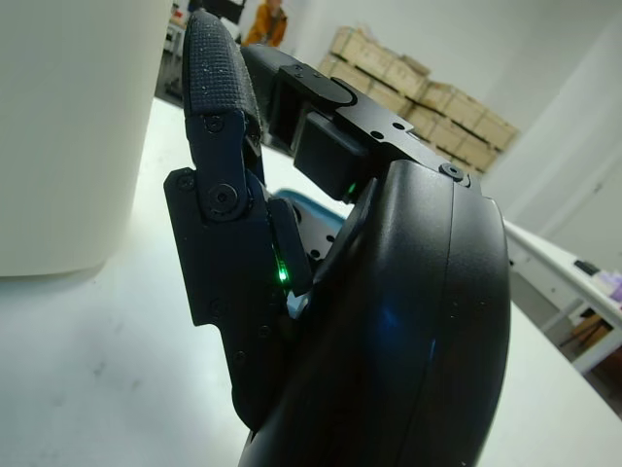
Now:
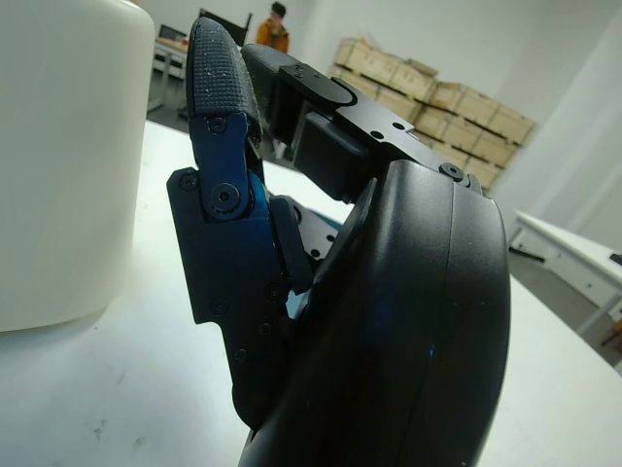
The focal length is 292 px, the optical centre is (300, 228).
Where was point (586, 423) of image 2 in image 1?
[540, 403]
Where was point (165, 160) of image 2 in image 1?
[157, 131]
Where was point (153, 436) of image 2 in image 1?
[149, 381]
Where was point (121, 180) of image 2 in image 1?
[131, 138]
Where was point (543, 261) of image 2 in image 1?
[513, 264]
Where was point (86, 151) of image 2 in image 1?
[101, 104]
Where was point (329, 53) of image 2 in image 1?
[326, 40]
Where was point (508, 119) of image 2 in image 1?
[493, 124]
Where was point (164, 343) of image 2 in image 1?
[159, 302]
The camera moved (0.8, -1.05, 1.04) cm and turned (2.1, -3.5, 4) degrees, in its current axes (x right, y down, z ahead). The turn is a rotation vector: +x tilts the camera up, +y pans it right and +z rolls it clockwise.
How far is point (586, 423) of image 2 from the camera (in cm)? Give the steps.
Match in image 1: (540, 403)
Lens distortion: too large to triangulate
Estimated depth ≈ 25.0 cm
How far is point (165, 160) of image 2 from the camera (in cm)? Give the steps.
Match in image 1: (157, 131)
Lens distortion: small
Corrected for the turn = (157, 131) rotated by (-2.1, 3.5, -4) degrees = (174, 154)
Parallax in x = 174 − 165 = 9 px, too small to triangulate
Estimated depth ≈ 40.2 cm
